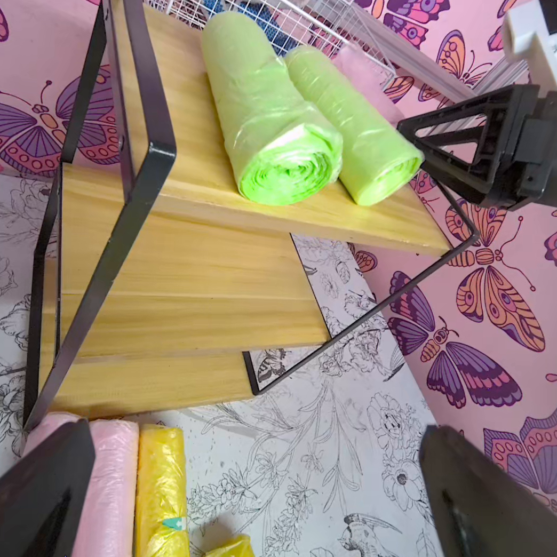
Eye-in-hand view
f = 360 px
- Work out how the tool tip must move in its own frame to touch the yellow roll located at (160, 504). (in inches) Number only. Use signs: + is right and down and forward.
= [-3.8, 11.4, 5.7]
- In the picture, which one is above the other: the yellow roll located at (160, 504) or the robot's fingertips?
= the robot's fingertips
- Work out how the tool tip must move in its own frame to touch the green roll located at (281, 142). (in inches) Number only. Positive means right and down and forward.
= [0.4, -1.9, 4.7]
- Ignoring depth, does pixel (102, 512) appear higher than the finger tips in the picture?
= no
